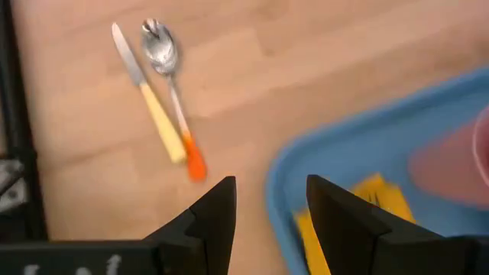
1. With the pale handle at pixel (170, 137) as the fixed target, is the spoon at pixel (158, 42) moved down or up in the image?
down
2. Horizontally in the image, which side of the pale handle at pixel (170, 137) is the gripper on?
right
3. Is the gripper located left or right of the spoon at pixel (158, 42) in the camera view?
right
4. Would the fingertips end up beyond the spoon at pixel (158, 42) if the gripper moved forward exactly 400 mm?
yes
